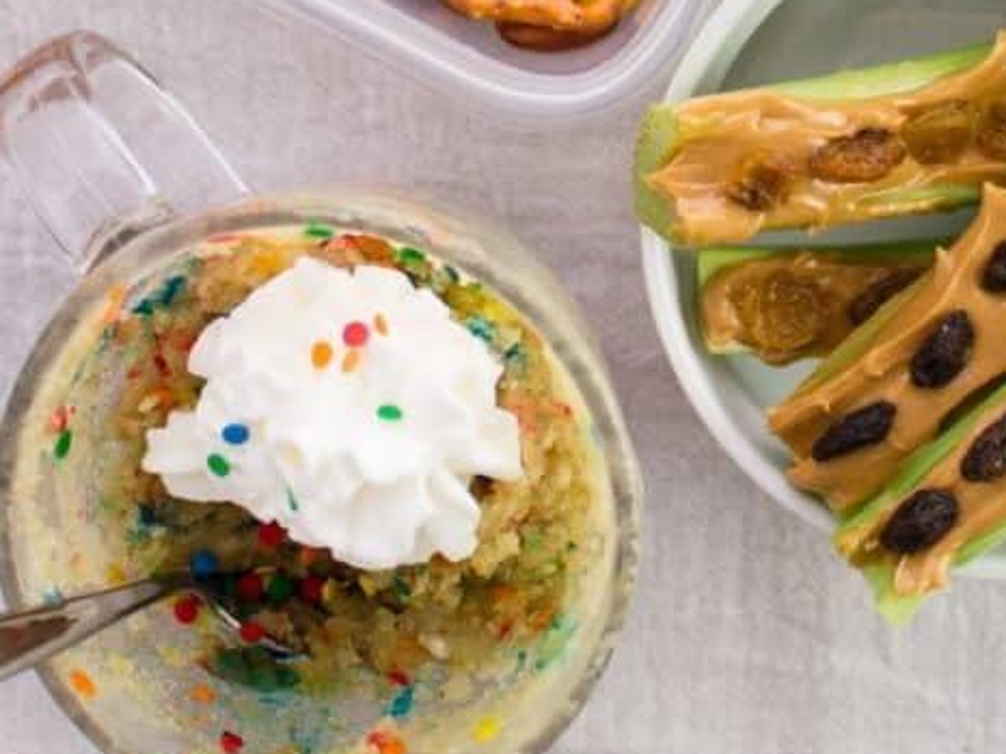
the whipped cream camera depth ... 47 cm
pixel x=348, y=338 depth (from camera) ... 48 cm
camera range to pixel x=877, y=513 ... 50 cm
